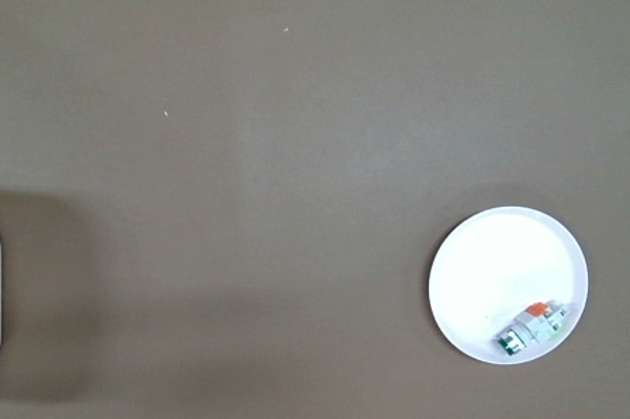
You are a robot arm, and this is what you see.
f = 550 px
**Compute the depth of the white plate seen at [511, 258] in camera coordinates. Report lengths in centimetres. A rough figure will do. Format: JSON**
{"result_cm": 64}

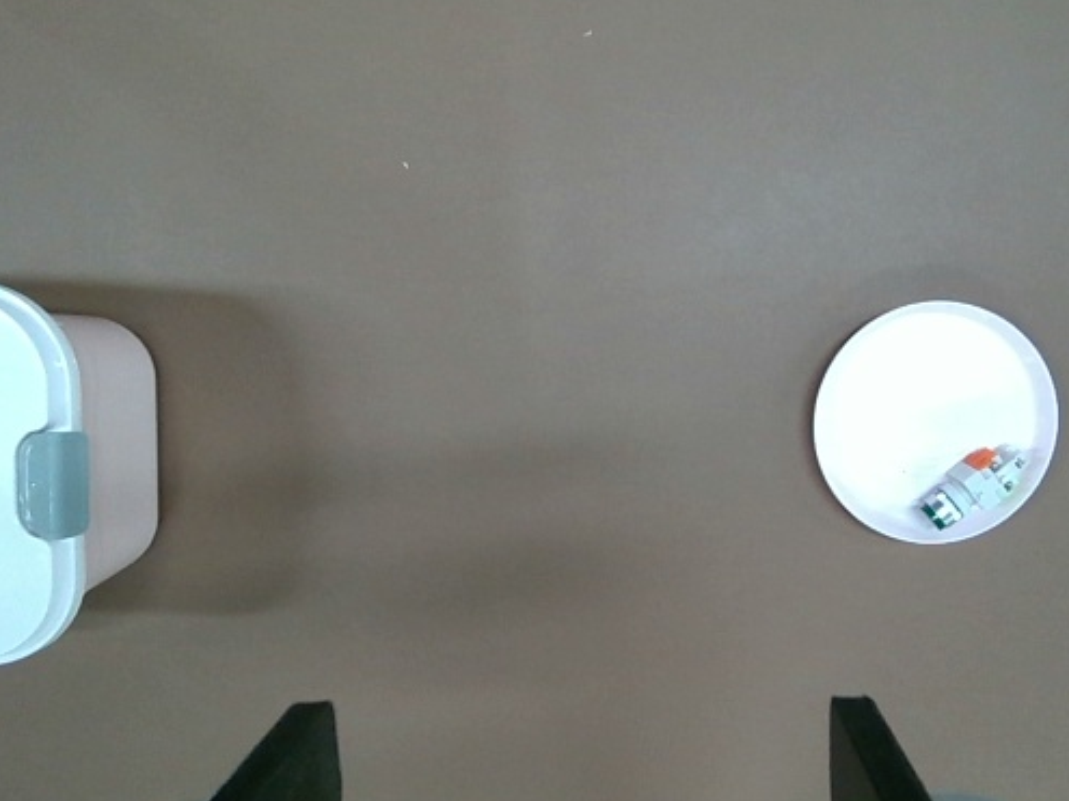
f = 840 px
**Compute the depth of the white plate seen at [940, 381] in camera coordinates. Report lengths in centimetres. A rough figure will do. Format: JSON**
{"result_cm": 64}

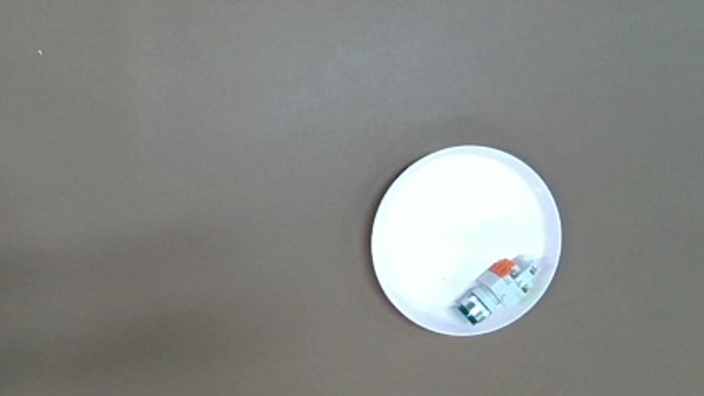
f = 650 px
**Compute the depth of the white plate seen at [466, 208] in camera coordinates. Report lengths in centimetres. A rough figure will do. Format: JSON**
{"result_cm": 63}

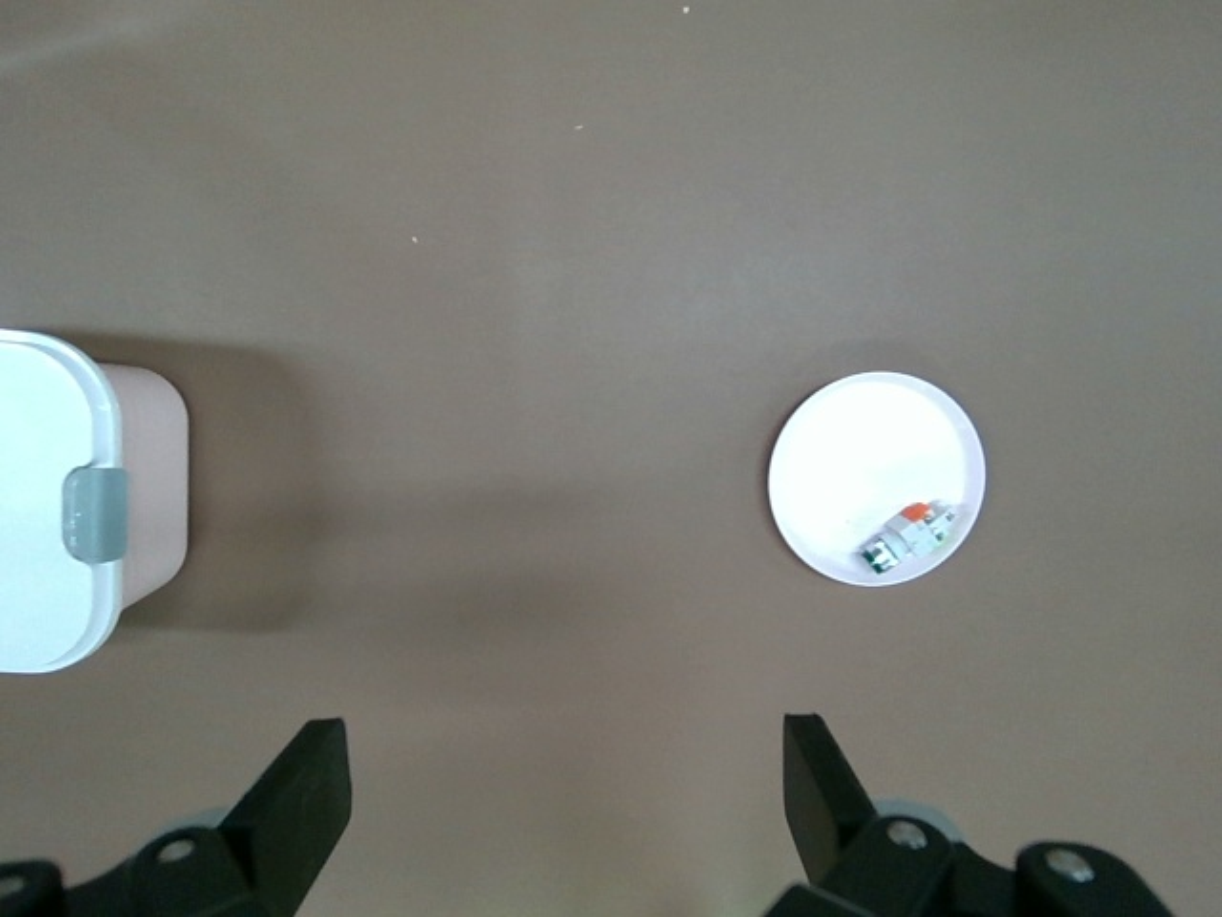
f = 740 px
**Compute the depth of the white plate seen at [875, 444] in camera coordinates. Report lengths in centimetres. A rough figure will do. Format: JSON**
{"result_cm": 64}

